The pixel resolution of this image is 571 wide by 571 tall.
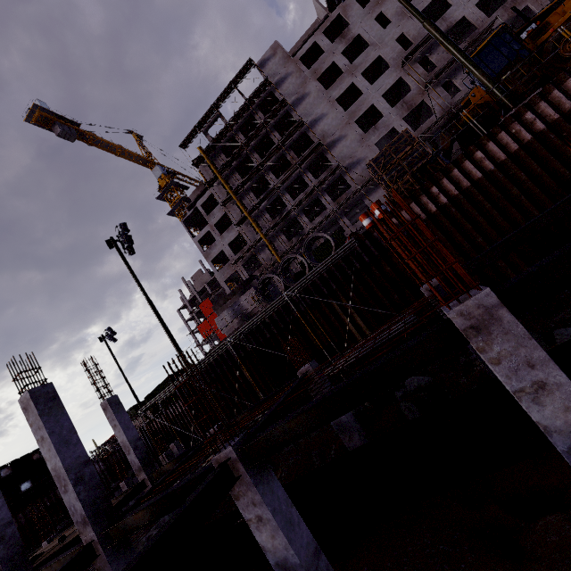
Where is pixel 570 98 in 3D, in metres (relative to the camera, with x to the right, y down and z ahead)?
(10.50, -6.88, 10.52)

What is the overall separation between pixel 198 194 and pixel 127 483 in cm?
4235

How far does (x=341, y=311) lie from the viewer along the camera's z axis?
13930 millimetres

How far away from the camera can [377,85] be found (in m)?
34.8

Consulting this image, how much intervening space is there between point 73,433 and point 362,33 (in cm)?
4691

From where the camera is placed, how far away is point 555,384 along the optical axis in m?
3.52

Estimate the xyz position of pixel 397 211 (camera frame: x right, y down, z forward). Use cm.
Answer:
(162, -108, 413)

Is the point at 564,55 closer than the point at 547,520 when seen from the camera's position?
No

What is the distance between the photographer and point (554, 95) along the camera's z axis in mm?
10609

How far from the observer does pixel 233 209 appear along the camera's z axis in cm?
4309

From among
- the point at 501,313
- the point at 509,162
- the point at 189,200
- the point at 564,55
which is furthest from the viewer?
the point at 189,200

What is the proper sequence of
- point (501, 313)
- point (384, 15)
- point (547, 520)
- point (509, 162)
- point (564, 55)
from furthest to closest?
point (384, 15), point (564, 55), point (509, 162), point (547, 520), point (501, 313)

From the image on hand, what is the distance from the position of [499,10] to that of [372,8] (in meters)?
13.5

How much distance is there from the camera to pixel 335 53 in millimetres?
36406

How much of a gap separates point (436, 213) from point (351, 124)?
29.6 m

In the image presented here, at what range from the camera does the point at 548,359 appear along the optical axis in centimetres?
353

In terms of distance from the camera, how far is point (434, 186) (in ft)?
39.9

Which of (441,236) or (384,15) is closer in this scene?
(441,236)

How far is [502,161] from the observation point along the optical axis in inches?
445

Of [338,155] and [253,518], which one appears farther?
[338,155]

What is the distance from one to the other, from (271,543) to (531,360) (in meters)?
5.22

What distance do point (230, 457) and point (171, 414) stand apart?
2767 centimetres

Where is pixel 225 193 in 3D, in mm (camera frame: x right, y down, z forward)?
(-9163, -14049, 43438)
